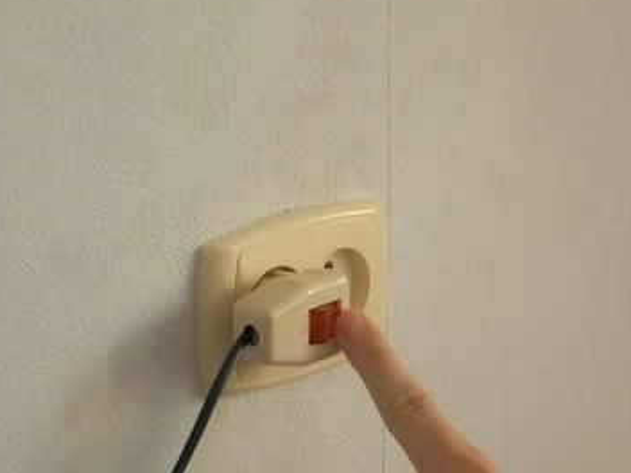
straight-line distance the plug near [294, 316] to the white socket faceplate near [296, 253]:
35 millimeters.
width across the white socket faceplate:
91 millimeters.
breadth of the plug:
37 millimeters.
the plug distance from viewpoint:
696 millimeters.
